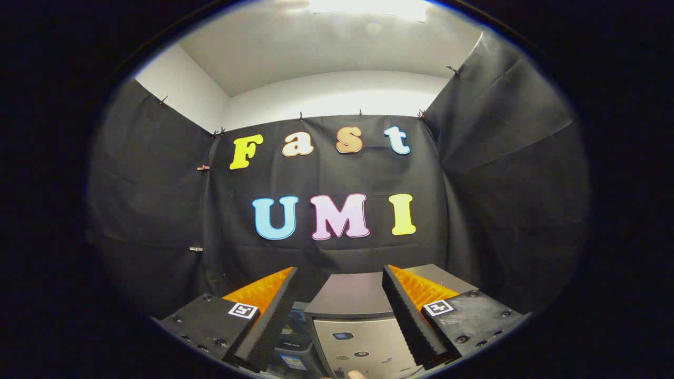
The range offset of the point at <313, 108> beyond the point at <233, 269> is 50 centimeters.
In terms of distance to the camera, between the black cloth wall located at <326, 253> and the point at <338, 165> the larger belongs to the point at <338, 165>.
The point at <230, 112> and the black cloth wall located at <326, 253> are 210 centimeters apart.
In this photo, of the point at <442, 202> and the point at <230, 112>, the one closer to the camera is the point at <442, 202>.
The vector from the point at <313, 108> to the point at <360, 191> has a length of 106 centimeters.
